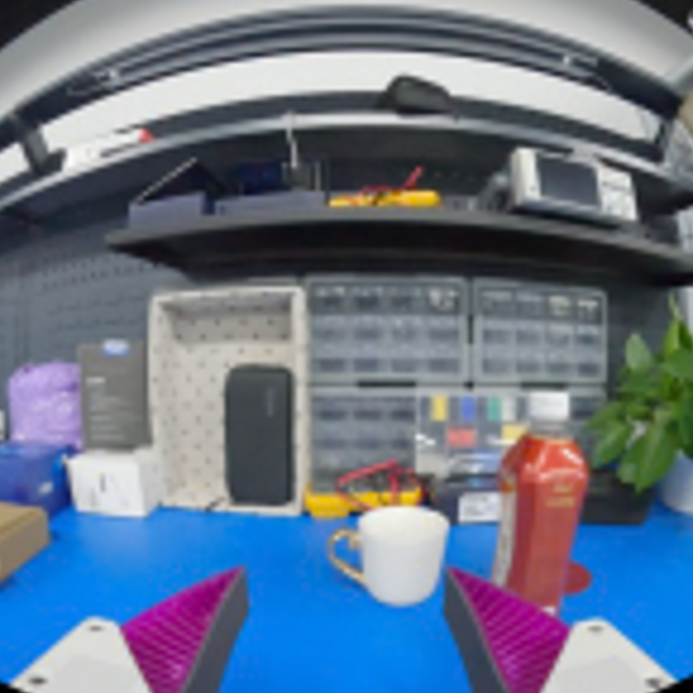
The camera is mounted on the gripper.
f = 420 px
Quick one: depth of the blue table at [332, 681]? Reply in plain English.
Looks like 24.3 cm.
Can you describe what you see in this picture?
A gripper with purple-lined fingers faces a blue work surface holding a white mug and a bottle of red liquid, with boxes, clear parts organisers, a leafy plant and a dark shelf of equipment behind.
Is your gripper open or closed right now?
It is open.
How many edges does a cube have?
Twelve edges
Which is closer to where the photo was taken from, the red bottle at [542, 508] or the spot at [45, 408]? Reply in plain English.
The red bottle is in front.
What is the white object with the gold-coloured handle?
It is a mug.
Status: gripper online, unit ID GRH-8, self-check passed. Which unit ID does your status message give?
The unit ID is GRH-8.
